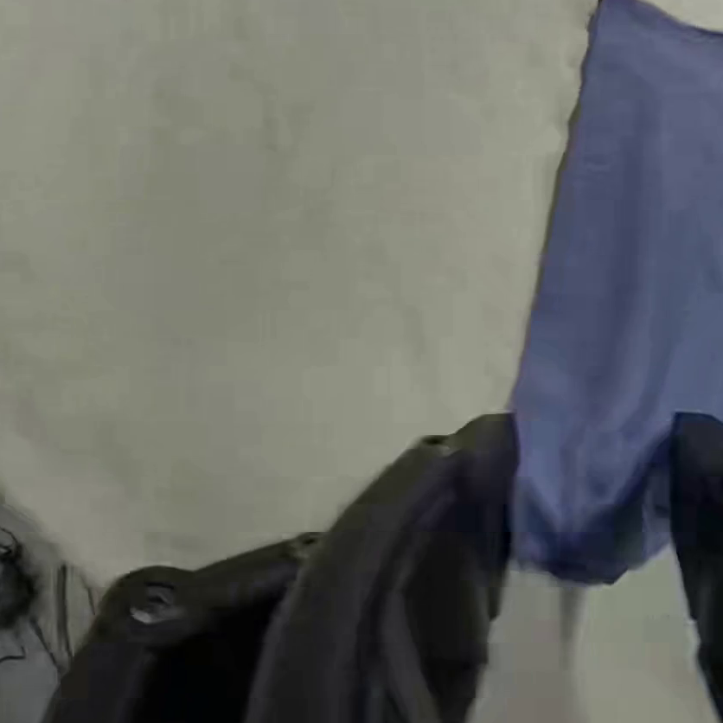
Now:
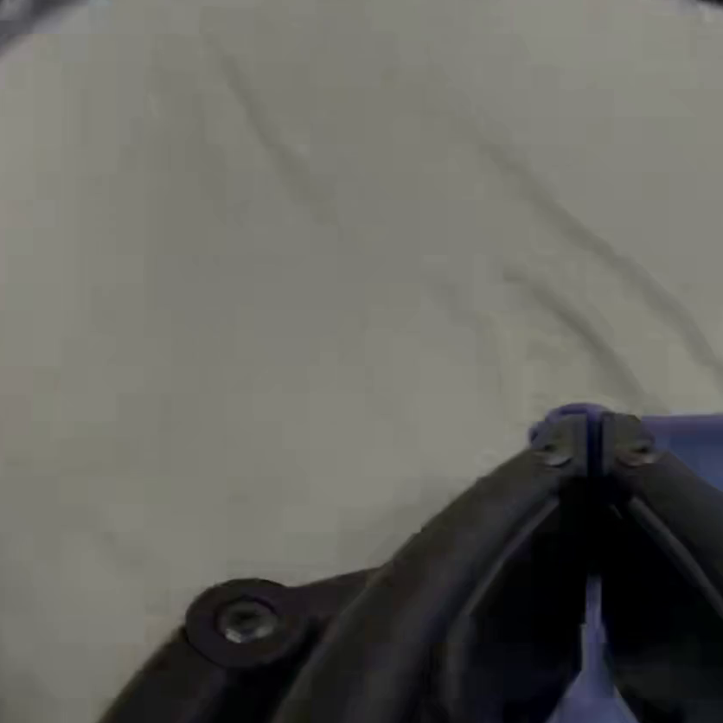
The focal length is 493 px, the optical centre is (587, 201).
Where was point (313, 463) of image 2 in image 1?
[412, 119]
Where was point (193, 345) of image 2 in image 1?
[320, 51]
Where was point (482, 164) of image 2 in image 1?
[567, 6]
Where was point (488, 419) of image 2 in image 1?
[562, 120]
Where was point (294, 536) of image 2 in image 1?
[381, 157]
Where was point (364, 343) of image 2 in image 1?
[468, 67]
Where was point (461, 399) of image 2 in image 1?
[542, 107]
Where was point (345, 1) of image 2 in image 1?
out of view
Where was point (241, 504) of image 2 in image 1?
[339, 134]
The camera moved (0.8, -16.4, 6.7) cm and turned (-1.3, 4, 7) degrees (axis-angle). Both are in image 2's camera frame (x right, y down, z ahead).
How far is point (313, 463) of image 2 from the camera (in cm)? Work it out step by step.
In image 1: (412, 119)
Lens distortion: too large to triangulate
Depth ≈ 19.0 cm
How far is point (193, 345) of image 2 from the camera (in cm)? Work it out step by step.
In image 1: (320, 51)
Lens distortion: too large to triangulate
Depth ≈ 21.0 cm
